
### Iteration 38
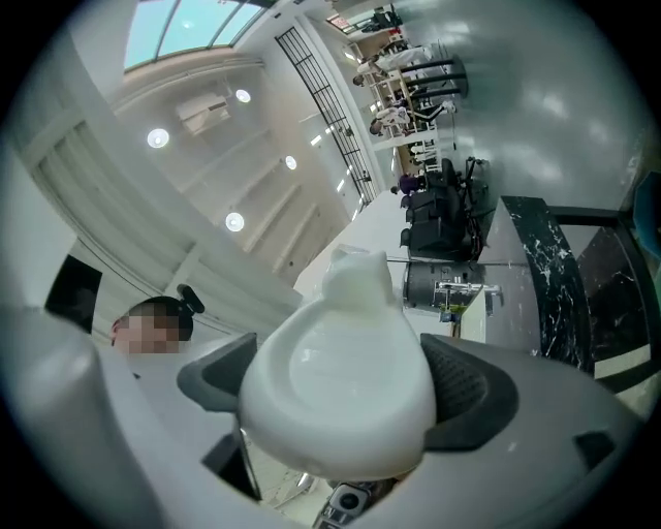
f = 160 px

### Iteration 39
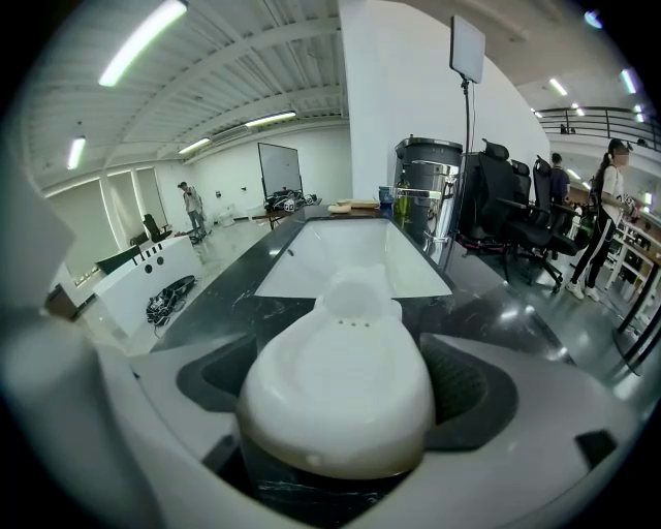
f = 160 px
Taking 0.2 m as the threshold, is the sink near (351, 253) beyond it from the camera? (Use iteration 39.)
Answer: Yes.
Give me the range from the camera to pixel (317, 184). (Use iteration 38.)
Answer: 7.12 m.
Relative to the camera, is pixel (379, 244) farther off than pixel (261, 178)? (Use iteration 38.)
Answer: No.
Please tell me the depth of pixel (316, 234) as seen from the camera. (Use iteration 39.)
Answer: 0.56 m.
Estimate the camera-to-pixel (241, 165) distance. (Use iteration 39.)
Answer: 4.05 m.
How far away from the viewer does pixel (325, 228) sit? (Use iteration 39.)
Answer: 0.57 m.
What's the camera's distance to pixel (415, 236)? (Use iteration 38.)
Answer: 2.04 m.
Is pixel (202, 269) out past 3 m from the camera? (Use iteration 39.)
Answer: No.
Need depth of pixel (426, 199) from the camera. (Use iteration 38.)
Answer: 1.99 m.
